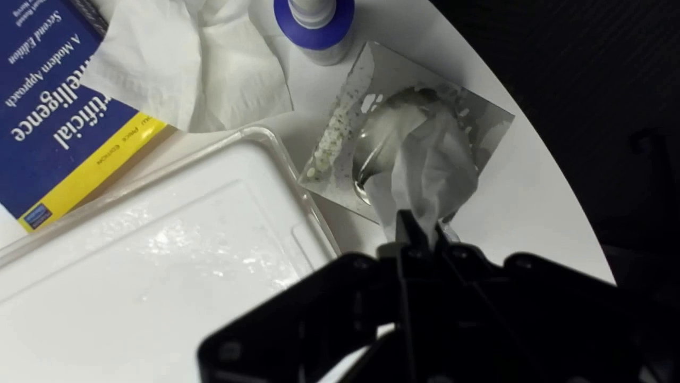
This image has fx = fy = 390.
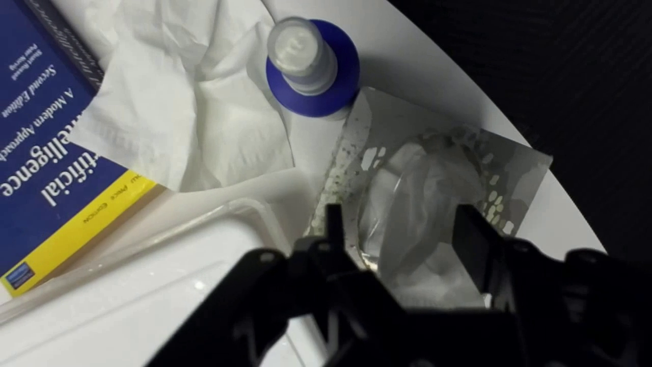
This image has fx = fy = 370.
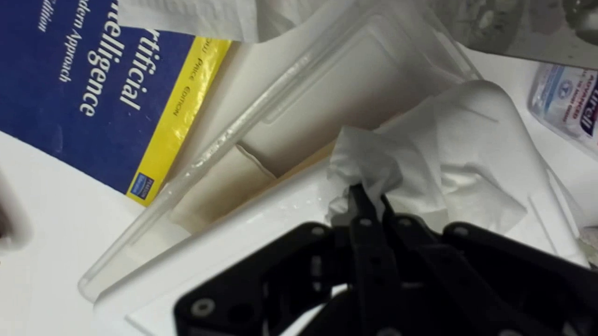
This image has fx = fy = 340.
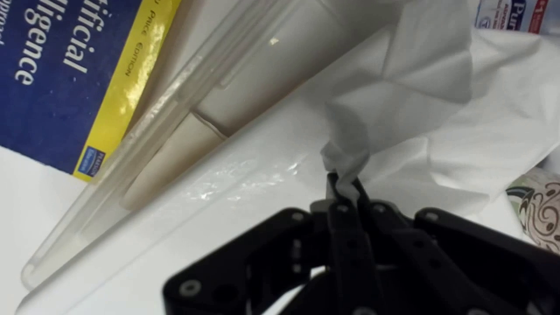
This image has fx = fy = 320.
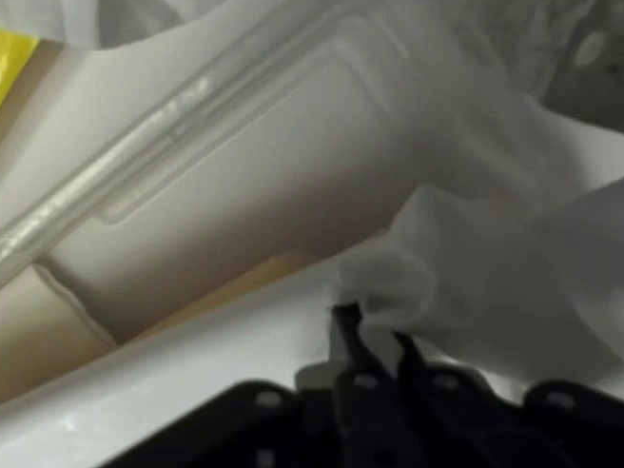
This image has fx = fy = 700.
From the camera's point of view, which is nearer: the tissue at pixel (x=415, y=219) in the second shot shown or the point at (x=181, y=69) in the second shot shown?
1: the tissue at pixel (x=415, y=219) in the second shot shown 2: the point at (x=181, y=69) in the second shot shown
1
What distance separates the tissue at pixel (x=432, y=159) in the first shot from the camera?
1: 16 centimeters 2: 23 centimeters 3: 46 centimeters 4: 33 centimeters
1
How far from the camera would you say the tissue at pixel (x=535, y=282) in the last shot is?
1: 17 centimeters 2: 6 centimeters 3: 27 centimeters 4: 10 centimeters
1
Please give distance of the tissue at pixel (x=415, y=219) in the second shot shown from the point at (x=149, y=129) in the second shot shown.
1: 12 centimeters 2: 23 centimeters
2
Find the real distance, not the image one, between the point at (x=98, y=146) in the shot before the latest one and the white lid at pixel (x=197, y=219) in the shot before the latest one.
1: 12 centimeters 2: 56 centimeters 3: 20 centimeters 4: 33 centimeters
1
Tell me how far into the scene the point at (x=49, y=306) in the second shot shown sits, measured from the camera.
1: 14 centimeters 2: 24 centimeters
2
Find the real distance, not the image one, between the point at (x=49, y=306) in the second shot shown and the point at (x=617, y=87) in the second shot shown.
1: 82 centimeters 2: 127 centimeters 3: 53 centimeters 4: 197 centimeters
2
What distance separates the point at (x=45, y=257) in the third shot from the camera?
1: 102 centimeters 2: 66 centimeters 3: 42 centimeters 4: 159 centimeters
3
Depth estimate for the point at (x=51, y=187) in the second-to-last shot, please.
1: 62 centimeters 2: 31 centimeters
2
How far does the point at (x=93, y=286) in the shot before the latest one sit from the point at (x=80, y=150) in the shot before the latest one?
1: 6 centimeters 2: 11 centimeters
2
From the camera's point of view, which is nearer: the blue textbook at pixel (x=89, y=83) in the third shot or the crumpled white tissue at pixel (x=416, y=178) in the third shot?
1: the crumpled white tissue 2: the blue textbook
1
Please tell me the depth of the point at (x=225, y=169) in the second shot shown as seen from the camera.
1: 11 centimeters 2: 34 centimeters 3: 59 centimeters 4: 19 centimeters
2
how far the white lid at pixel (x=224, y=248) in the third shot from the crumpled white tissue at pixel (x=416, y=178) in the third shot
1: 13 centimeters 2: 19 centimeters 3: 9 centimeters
1
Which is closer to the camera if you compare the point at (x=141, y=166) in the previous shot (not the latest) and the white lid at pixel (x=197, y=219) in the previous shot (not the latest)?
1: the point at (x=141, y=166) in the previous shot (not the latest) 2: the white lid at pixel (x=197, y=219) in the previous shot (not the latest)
2
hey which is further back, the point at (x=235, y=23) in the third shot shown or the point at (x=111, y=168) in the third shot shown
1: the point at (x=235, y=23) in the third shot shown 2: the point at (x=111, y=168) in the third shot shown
2
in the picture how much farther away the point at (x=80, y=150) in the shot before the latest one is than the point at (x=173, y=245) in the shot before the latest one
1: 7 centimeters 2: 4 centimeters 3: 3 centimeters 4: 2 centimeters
2
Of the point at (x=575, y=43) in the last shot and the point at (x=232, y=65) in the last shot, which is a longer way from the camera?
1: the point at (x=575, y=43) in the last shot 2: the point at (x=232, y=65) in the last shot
2
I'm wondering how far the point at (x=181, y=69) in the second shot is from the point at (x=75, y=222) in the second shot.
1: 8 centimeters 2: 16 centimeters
2
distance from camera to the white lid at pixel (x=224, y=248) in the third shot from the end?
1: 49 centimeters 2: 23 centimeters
2
